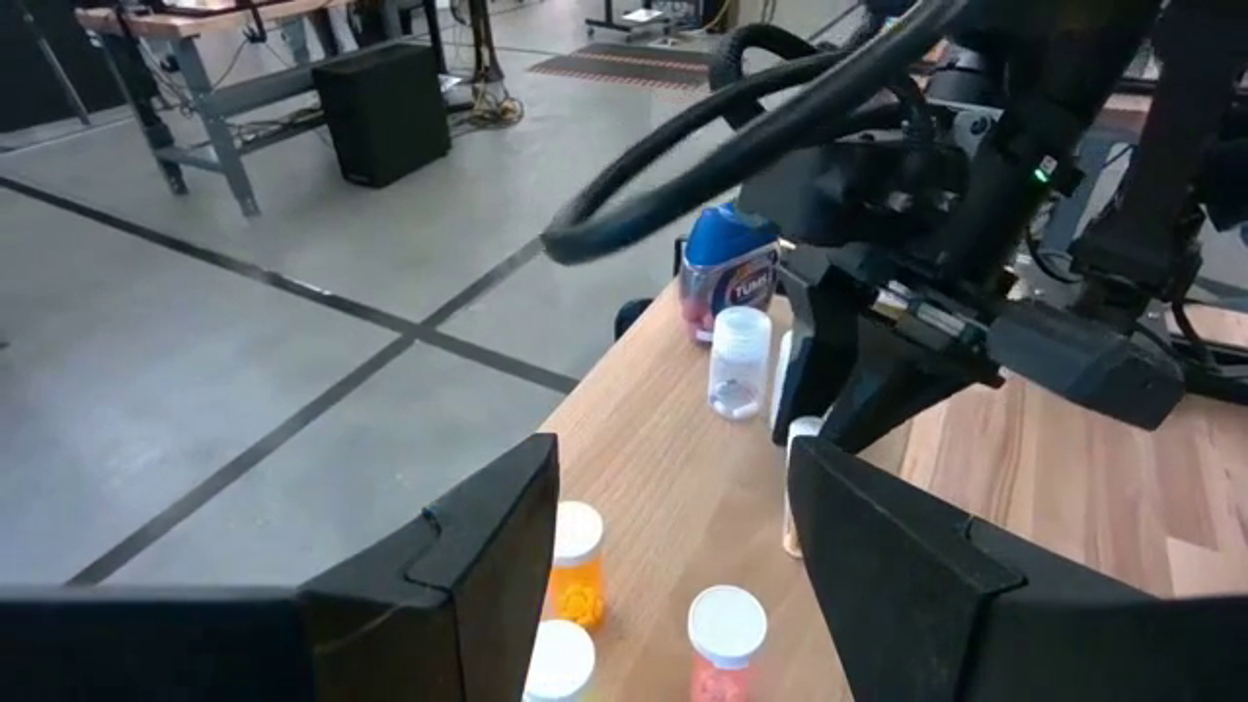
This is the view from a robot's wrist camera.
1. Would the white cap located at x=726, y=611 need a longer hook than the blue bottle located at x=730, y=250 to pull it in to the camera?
No
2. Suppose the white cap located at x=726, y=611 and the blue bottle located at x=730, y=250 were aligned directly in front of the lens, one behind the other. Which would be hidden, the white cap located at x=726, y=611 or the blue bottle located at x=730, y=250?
The blue bottle
